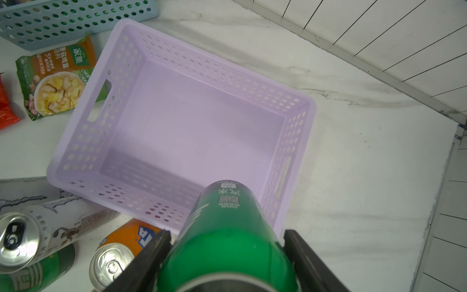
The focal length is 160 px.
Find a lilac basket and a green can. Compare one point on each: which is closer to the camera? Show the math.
Lilac basket: pixel (195, 123), depth ≈ 33.1 cm
Green can: pixel (227, 254), depth ≈ 6.1 cm
Compare the depths: 6.1 < 33.1
Closer: green can
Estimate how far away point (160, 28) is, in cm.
34.8
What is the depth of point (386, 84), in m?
0.375
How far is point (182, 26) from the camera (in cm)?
35.1
